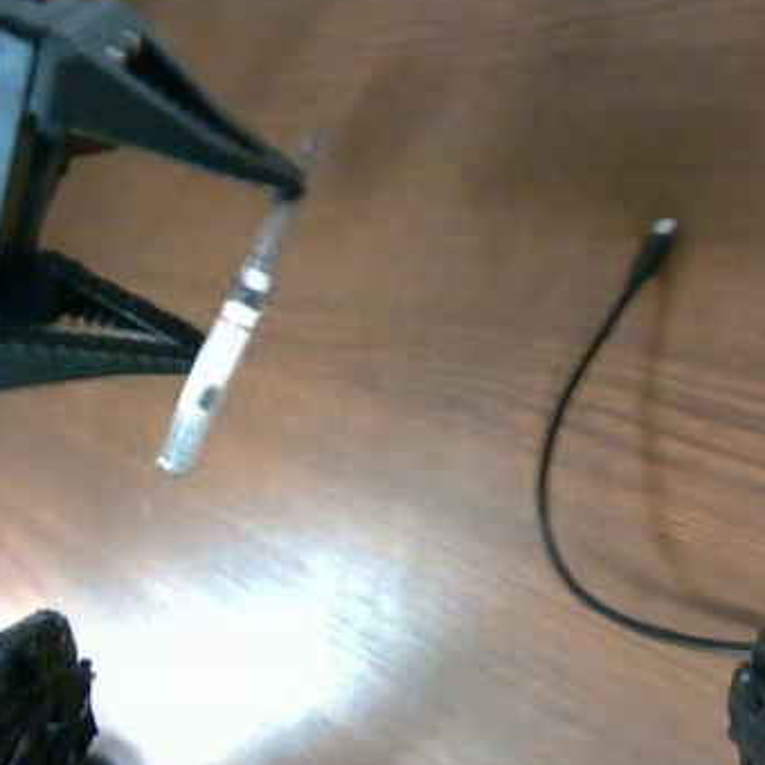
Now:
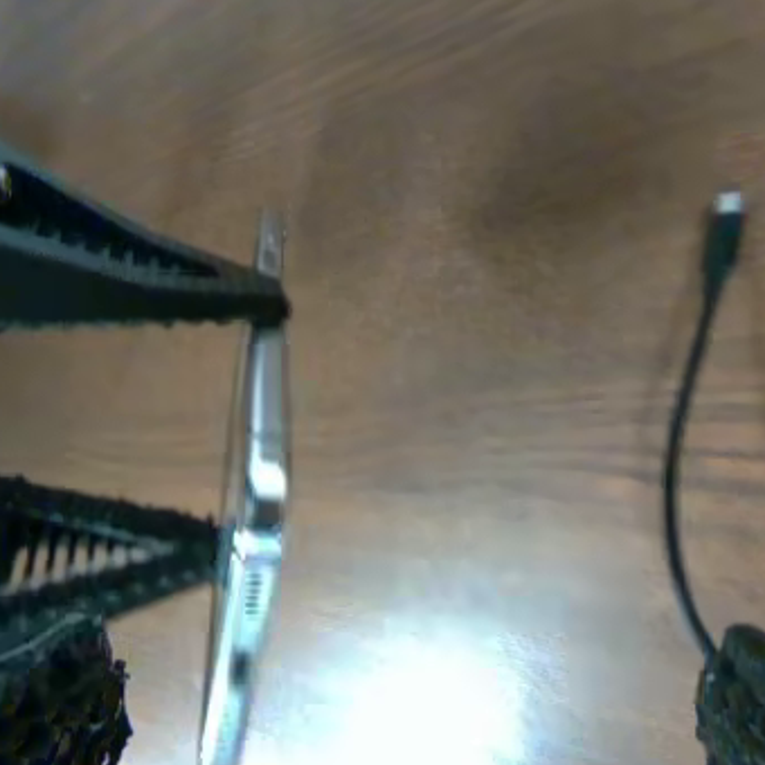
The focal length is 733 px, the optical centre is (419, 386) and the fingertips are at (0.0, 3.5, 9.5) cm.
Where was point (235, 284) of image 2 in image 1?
[271, 162]
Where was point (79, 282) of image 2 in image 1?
[171, 129]
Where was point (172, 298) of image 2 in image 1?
[227, 158]
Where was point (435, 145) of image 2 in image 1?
[467, 117]
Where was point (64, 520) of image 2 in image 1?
[103, 300]
